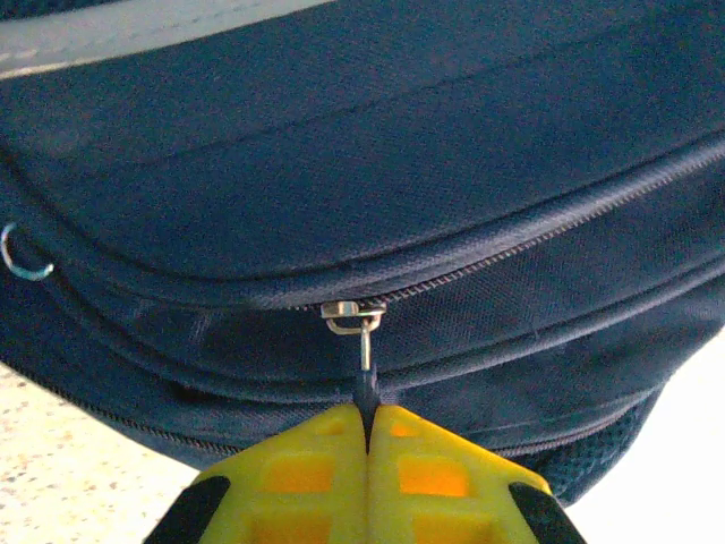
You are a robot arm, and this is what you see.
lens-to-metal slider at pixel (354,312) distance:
107 millimeters
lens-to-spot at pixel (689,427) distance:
229 millimeters
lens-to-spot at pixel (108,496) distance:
188 millimeters
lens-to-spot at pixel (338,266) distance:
105 millimeters
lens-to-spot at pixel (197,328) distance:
128 millimeters
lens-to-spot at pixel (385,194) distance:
108 millimeters
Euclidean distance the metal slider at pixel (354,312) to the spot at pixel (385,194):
30 millimeters
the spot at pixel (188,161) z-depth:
116 millimeters
